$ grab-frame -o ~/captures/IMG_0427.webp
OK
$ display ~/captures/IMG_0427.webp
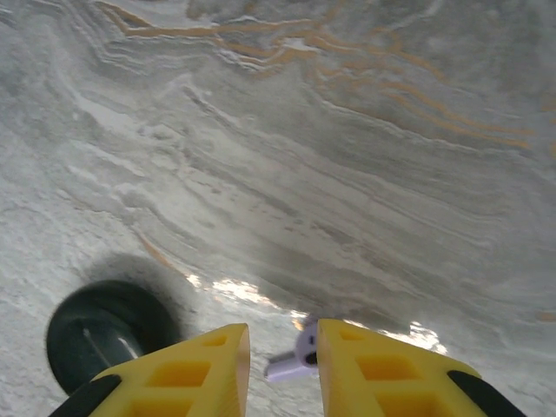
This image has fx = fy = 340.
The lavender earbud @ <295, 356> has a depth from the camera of 4.7 in.
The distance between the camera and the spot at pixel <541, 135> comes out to 3.6 in.
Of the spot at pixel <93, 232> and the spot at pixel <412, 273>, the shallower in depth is the spot at pixel <412, 273>.
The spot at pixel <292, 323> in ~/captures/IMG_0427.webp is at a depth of 4.6 in.
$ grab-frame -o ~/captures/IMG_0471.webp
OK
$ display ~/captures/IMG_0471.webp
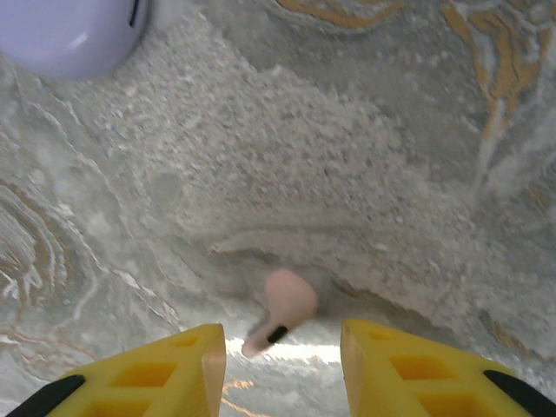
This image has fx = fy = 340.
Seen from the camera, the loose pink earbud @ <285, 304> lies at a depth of 3.9 in.
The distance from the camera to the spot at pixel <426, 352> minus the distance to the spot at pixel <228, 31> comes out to -1.0 in.
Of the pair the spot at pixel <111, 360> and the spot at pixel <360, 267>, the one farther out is the spot at pixel <360, 267>.
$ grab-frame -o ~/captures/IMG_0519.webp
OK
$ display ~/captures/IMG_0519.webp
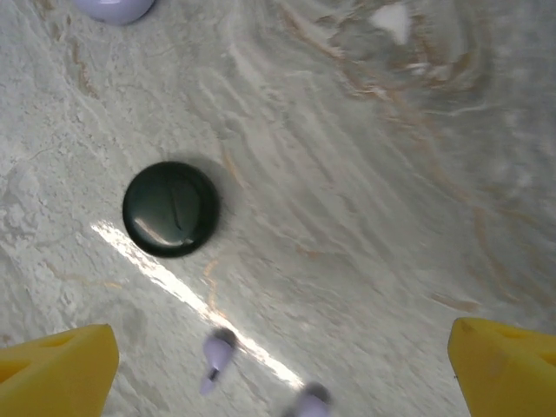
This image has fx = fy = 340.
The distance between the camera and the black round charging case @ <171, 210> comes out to 6.5 in.
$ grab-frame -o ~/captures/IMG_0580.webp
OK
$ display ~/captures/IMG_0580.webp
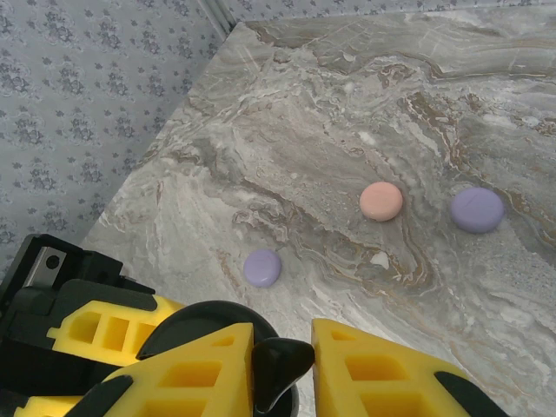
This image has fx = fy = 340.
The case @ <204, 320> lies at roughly 4.1 in from the camera.
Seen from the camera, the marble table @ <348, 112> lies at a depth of 20.0 in.
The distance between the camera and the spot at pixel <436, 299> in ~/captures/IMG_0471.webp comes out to 3.8 in.
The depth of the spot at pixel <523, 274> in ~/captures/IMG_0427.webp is 3.9 in.
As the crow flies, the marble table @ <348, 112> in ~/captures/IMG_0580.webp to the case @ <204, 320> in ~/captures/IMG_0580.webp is 18.1 in.
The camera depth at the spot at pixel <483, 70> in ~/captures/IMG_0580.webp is 17.5 in.
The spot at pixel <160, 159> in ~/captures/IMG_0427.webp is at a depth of 4.7 in.
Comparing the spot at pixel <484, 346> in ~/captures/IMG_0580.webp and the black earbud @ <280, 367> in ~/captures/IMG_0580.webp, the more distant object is the spot at pixel <484, 346> in ~/captures/IMG_0580.webp.
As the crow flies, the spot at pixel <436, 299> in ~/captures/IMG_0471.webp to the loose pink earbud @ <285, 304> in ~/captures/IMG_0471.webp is 1.7 in.
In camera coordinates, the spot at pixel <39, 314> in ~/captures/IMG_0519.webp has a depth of 7.5 in.
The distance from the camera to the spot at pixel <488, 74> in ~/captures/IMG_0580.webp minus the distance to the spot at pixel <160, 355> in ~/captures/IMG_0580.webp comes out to 14.4 in.
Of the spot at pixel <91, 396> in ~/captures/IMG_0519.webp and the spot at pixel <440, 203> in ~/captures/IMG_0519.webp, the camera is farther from the spot at pixel <440, 203> in ~/captures/IMG_0519.webp.
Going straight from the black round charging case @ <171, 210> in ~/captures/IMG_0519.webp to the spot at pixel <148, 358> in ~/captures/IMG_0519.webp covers 3.4 in.
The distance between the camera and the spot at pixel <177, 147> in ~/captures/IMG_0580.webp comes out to 25.5 in.
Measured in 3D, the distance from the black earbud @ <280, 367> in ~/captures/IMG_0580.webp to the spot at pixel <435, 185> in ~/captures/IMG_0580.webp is 14.7 in.
